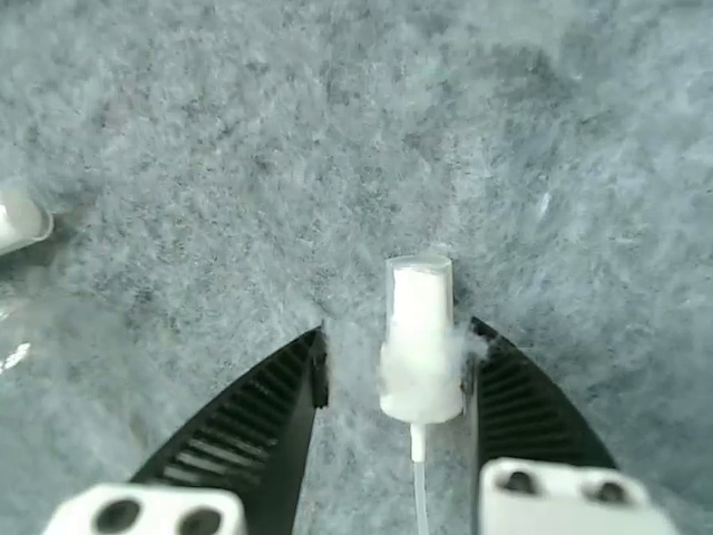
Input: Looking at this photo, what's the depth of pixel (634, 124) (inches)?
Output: 5.1 inches.
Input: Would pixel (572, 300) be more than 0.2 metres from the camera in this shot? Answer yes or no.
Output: No.
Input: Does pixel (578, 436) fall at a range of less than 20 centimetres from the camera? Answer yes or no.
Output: Yes.
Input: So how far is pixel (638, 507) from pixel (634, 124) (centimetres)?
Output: 9.7 centimetres.
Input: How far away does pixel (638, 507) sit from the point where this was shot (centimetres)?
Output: 7.2 centimetres.
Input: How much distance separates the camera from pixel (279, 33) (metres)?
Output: 0.129 metres.
